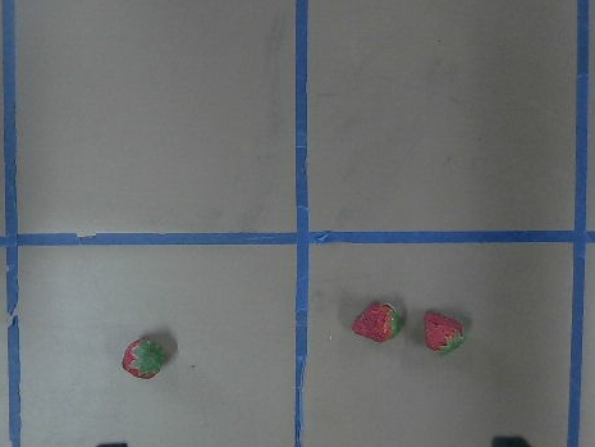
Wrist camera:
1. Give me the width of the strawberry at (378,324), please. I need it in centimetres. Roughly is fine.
Around 3 cm
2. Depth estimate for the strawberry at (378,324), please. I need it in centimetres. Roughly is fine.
Around 48 cm
